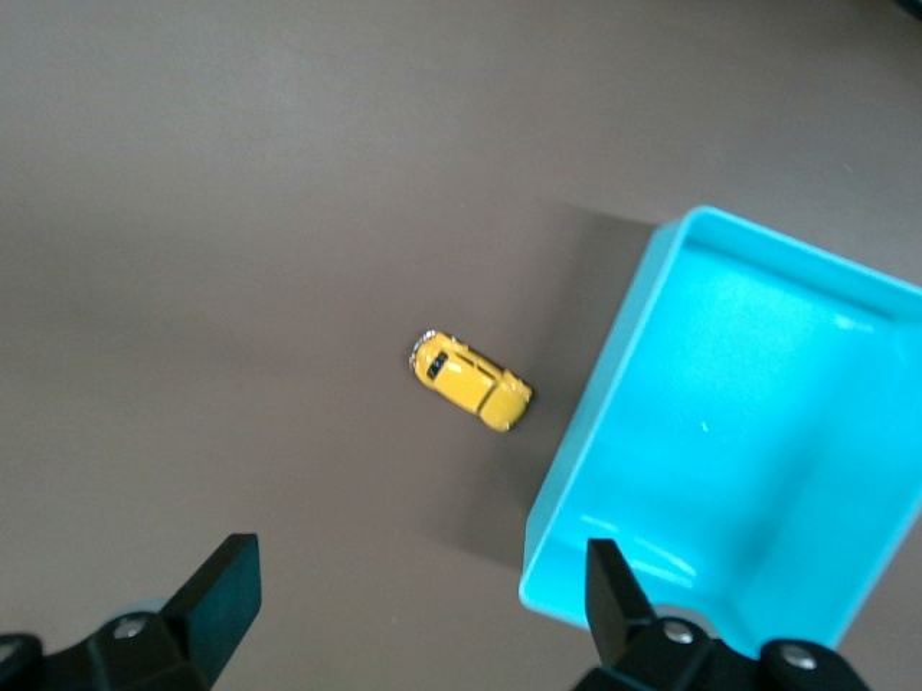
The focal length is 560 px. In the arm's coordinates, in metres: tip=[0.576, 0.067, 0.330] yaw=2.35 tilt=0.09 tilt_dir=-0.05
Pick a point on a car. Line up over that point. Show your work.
Car: at (471, 383)
Spot straight below the gripper: (470, 356)
Offset right in the picture ≈ 0.002 m
Offset up in the picture ≈ -0.021 m
Picture right, in the arm's axes = (cos(yaw), sin(yaw)) = (cos(2.35), sin(2.35)) = (-0.703, 0.711)
Picture up, in the arm's axes = (-sin(yaw), cos(yaw)) = (-0.711, -0.703)
Move = offset right * picture right + offset up * picture up = 0.002 * (-0.703, 0.711) + (-0.021) * (-0.711, -0.703) = (0.014, 0.016) m
New position = tip + move = (0.576, 0.067) + (0.014, 0.016) = (0.590, 0.083) m
Distance to move = sqrt(0.014^2 + 0.016^2) = 0.021 m
Lined up before the move (within 0.02 m)? 0.021 >= 0.02, so no
